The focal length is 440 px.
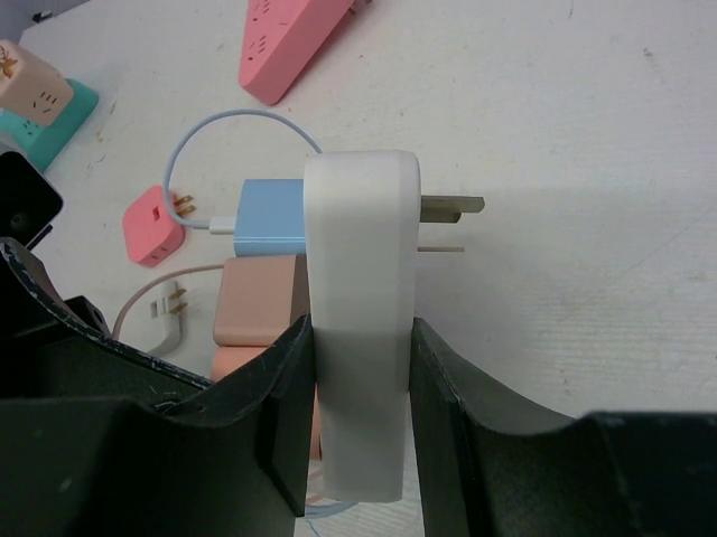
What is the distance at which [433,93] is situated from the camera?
31.1 cm

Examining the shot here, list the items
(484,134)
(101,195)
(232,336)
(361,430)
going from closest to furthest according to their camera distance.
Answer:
(361,430) → (232,336) → (484,134) → (101,195)

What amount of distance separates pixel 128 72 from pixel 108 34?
0.101 metres

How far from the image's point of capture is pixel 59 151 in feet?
1.735

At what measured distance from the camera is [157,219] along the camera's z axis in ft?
1.268

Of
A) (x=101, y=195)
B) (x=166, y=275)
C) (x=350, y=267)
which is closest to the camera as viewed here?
(x=350, y=267)

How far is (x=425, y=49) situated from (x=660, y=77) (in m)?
0.156

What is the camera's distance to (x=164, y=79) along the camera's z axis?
0.470 m

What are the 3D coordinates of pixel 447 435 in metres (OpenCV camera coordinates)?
(0.014, 0.028, 0.077)

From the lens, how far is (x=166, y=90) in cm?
46.2

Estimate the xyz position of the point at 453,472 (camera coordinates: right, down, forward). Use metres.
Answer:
(0.014, 0.033, 0.073)

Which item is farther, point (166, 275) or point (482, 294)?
point (166, 275)

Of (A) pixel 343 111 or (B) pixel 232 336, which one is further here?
(A) pixel 343 111

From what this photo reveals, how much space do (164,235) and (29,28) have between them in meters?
0.579

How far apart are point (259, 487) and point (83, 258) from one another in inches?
18.38

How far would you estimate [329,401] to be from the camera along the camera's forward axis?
0.140 meters

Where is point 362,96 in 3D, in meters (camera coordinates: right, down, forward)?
(-0.004, -0.138, 0.339)

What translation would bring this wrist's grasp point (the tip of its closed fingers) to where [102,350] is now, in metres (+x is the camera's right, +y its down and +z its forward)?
(-0.091, 0.008, 0.003)

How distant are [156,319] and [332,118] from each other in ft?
0.698

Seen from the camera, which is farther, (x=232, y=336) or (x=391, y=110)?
(x=391, y=110)

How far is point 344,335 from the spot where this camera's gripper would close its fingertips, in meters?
0.020

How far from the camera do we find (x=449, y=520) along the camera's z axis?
0.254ft

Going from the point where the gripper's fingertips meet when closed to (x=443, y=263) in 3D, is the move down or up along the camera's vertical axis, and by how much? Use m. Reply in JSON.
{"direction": "up", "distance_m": 0.025}

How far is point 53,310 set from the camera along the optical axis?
0.488 feet

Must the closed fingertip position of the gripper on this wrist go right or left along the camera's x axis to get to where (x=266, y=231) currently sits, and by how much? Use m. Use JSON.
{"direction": "left", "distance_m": 0.042}

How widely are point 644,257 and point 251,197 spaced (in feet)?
0.650

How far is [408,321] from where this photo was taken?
5.07 inches
